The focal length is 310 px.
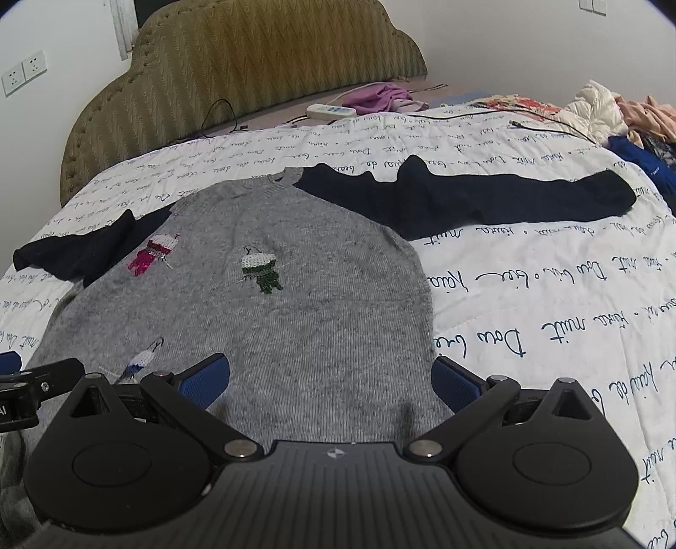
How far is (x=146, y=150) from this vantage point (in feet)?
2.826

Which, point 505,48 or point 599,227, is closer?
point 599,227

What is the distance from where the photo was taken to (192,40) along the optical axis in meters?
0.759

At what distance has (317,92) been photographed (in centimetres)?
124.7

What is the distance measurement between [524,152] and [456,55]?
1.681 meters

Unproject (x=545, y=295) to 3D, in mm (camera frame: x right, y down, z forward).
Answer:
(174, 9, 220)

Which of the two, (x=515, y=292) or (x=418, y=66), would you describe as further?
(x=418, y=66)

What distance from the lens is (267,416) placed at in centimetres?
17.2

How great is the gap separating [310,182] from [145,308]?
0.856 ft

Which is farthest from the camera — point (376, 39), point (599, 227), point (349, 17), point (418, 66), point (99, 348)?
point (418, 66)

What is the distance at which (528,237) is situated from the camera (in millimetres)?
275

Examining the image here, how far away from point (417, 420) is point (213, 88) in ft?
3.939

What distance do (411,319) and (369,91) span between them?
940 mm

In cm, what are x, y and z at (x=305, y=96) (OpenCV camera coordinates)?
(-13.5, -83.8, 121.7)

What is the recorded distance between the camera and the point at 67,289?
0.989 feet

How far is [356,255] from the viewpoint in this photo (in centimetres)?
27.8

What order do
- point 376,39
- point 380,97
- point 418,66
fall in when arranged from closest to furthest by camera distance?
1. point 380,97
2. point 376,39
3. point 418,66

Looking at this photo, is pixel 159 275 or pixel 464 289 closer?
pixel 464 289

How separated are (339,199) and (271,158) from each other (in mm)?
220

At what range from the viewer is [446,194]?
0.328 meters

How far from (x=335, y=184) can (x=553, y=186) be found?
306 millimetres

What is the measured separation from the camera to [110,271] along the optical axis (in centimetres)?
28.0

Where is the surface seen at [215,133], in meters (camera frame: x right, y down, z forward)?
(-0.427, -0.536, 0.962)
